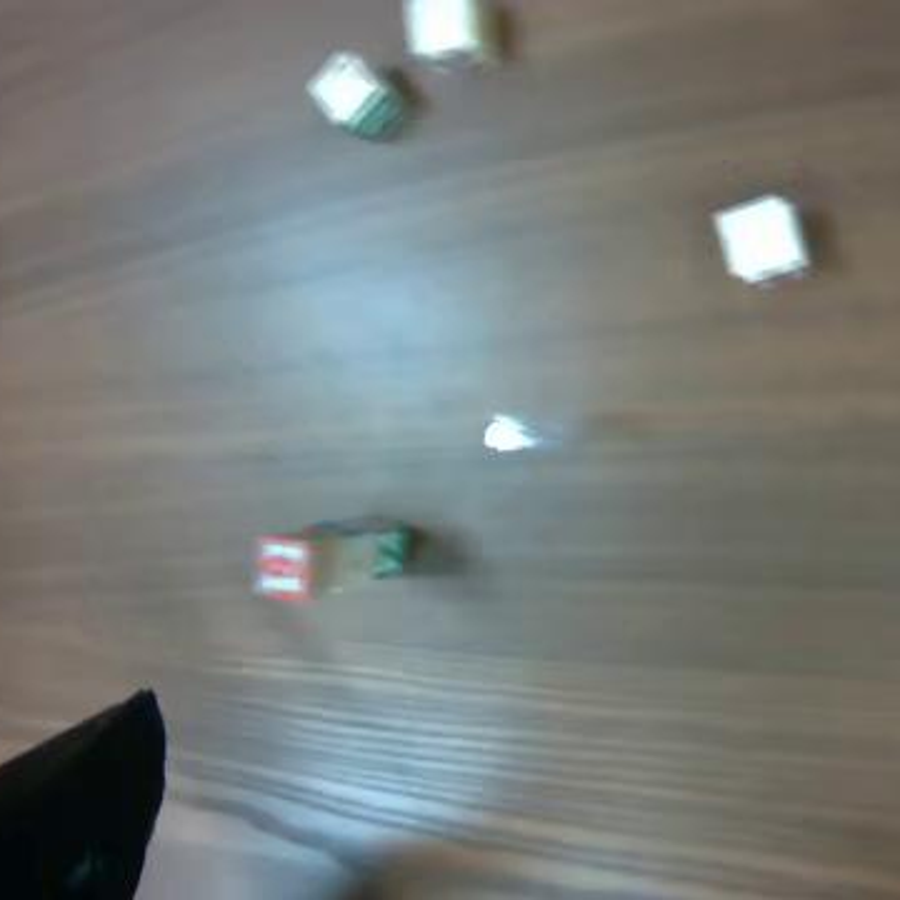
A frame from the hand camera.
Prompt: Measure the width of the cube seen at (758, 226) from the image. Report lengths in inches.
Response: Probably around 1.4 in.

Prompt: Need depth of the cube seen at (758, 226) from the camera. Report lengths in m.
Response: 0.376 m or so.

